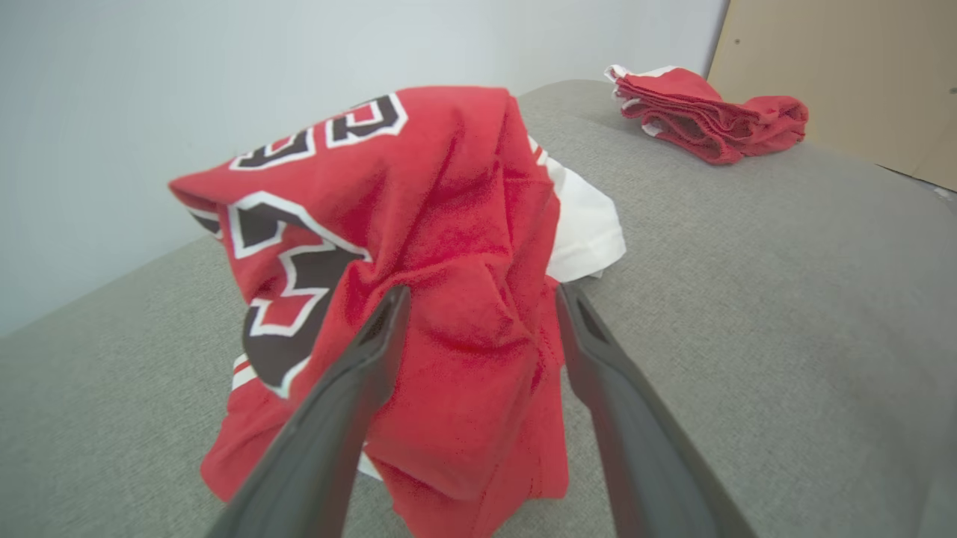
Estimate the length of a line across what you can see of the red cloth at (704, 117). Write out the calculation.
Real size ≈ 18.6 cm
Endpoints: (616, 94), (797, 142)
Apparent size = sqrt((797 - 616)^2 + (142 - 94)^2) = 187 px
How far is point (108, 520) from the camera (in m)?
0.147
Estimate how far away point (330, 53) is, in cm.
44.5
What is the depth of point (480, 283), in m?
0.107
